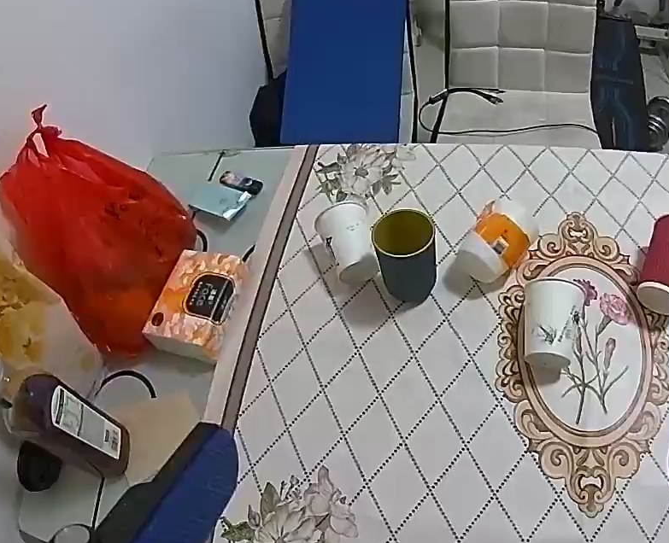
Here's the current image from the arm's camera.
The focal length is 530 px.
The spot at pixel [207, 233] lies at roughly 807 mm from the camera.
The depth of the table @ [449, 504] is 502 mm.
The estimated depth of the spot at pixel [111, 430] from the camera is 587 mm.
